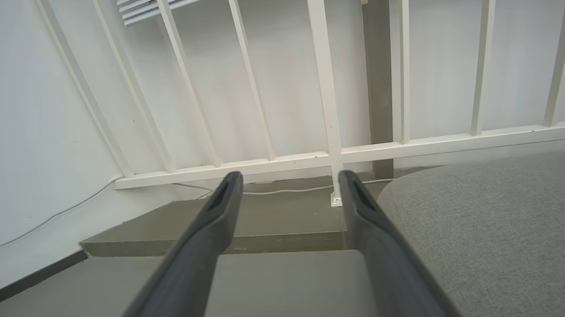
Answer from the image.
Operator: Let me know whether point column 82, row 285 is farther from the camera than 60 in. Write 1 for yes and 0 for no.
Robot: 0
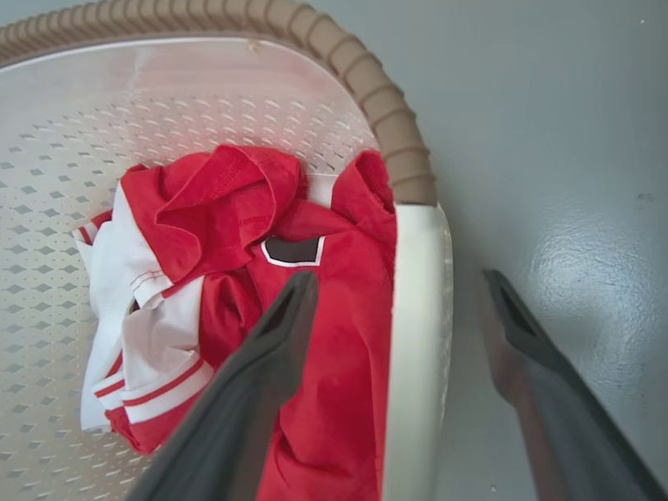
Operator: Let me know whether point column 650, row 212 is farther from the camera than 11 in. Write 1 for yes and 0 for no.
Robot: 0
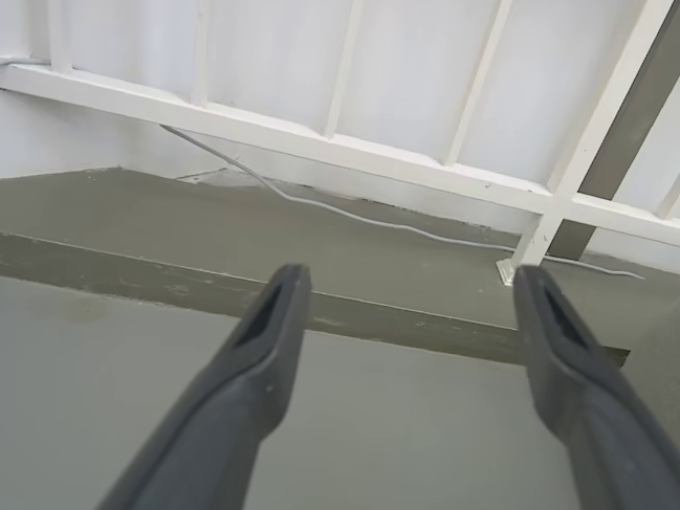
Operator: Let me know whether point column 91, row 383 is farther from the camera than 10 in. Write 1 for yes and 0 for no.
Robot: 1
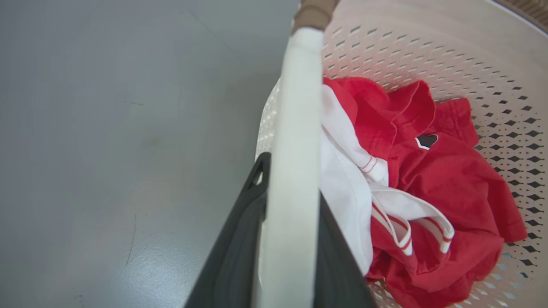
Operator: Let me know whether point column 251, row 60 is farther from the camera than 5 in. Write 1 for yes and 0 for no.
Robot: 1
